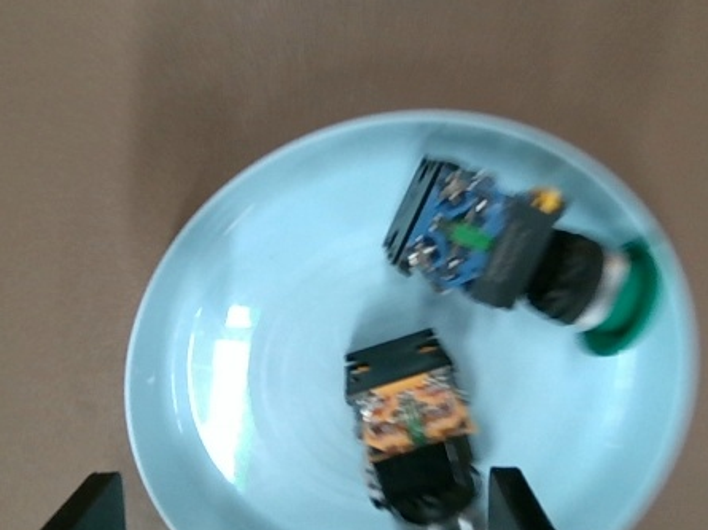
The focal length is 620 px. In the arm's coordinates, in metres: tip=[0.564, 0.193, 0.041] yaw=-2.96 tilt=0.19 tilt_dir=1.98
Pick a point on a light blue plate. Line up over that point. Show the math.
Light blue plate: pixel (248, 385)
Where the gripper would land: (312, 384)
Error right in the picture ≈ -0.022 m
Error up in the picture ≈ 0.001 m
Picture right, in the arm's axes = (cos(yaw), sin(yaw)) = (cos(-2.96), sin(-2.96)) = (-0.984, -0.181)
Picture up, in the arm's axes = (-sin(yaw), cos(yaw)) = (0.181, -0.984)
Move = error right * picture right + error up * picture up = -0.022 * (-0.984, -0.181) + 0.001 * (0.181, -0.984) = (0.022, 0.003) m
Target = tip + move = (0.564, 0.193) + (0.022, 0.003) = (0.586, 0.196) m
Distance to move = sqrt(0.022^2 + 0.003^2) = 0.022 m
Already lined up (within 0.02 m)? 0.022 >= 0.02, so no
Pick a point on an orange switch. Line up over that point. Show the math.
Orange switch: pixel (414, 436)
Where the gripper would land: (312, 384)
Error right in the picture ≈ 0.032 m
Error up in the picture ≈ -0.007 m
Picture right, in the arm's axes = (cos(yaw), sin(yaw)) = (cos(-2.96), sin(-2.96)) = (-0.984, -0.181)
Picture up, in the arm's axes = (-sin(yaw), cos(yaw)) = (0.181, -0.984)
Move = error right * picture right + error up * picture up = 0.032 * (-0.984, -0.181) + (-0.007) * (0.181, -0.984) = (-0.033, 0.001) m
Target = tip + move = (0.564, 0.193) + (-0.033, 0.001) = (0.531, 0.194) m
Distance to move = sqrt((-0.033)^2 + 0.001^2) = 0.033 m
Already lined up (within 0.02 m)? 0.033 >= 0.02, so no
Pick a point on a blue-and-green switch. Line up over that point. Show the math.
Blue-and-green switch: pixel (503, 245)
Where the gripper would land: (312, 384)
Error right in the picture ≈ 0.056 m
Error up in the picture ≈ 0.058 m
Picture right, in the arm's axes = (cos(yaw), sin(yaw)) = (cos(-2.96), sin(-2.96)) = (-0.984, -0.181)
Picture up, in the arm's axes = (-sin(yaw), cos(yaw)) = (0.181, -0.984)
Move = error right * picture right + error up * picture up = 0.056 * (-0.984, -0.181) + 0.058 * (0.181, -0.984) = (-0.045, -0.067) m
Target = tip + move = (0.564, 0.193) + (-0.045, -0.067) = (0.519, 0.126) m
Distance to move = sqrt((-0.045)^2 + (-0.067)^2) = 0.081 m
Already lined up (within 0.02 m)? 0.081 >= 0.02, so no
